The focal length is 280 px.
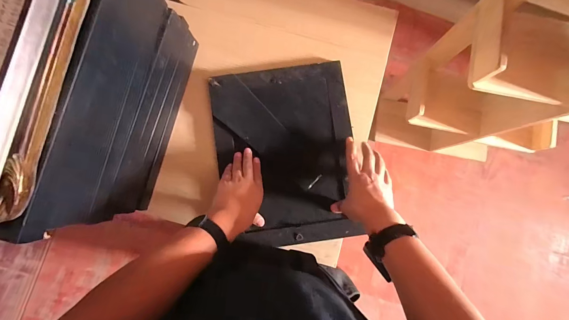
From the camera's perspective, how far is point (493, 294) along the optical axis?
50.83 inches

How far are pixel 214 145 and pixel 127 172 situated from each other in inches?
6.97

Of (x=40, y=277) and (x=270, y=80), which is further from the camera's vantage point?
(x=40, y=277)

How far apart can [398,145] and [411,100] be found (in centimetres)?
36.8

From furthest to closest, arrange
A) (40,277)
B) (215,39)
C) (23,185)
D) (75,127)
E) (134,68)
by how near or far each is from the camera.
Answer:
(40,277)
(215,39)
(134,68)
(75,127)
(23,185)

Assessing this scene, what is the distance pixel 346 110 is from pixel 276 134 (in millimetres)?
157

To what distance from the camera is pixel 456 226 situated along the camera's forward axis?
4.409 feet

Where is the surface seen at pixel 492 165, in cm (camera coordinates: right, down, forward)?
(103.0, 2.8, 136.0)

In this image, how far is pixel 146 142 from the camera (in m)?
0.490

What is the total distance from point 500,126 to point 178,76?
1.133 meters

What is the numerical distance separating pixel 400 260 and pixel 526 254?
4.603ft

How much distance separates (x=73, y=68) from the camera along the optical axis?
11.81 inches

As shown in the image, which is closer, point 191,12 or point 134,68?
point 134,68

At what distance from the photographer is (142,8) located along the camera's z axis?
1.271 feet

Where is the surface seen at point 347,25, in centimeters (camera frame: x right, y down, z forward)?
(15.0, -31.8, 65.1)

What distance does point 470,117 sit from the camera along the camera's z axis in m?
1.056

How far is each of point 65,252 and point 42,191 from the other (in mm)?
1537

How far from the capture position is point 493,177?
1360mm

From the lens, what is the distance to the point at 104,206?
42.8 cm

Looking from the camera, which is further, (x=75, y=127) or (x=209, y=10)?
(x=209, y=10)

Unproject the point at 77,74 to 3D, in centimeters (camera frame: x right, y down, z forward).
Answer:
(-22.6, -9.3, 30.1)

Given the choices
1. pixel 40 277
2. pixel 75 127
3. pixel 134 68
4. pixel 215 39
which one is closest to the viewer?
pixel 75 127

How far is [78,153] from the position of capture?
13.25 inches
